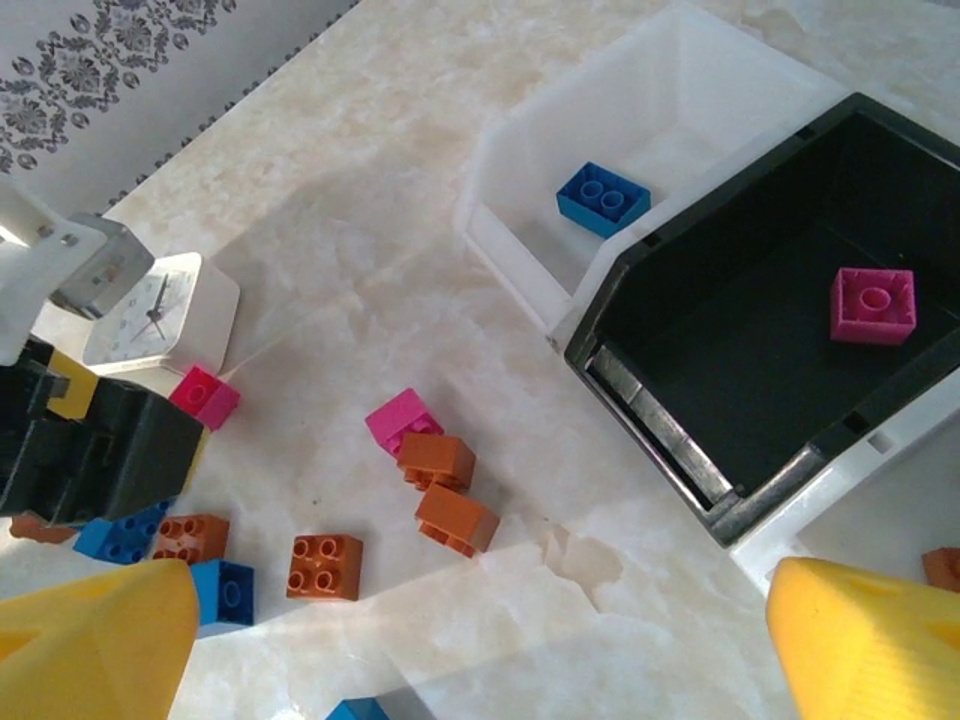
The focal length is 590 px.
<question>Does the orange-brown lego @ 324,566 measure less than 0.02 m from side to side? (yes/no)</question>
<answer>No</answer>
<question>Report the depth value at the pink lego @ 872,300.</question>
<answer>About 28.8 cm</answer>
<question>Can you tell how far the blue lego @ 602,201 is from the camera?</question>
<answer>About 35.4 cm</answer>
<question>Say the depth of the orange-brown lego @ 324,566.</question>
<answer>About 30.4 cm</answer>
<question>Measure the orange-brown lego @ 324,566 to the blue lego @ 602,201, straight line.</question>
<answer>About 25.9 cm</answer>
